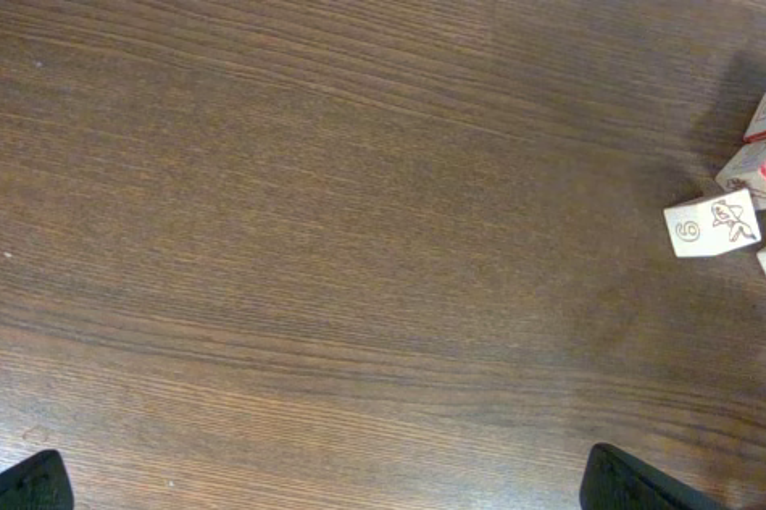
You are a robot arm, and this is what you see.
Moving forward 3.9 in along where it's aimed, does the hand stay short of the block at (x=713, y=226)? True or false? True
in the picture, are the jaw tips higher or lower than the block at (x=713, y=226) Lower
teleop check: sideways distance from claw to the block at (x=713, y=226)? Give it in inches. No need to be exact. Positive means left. -8
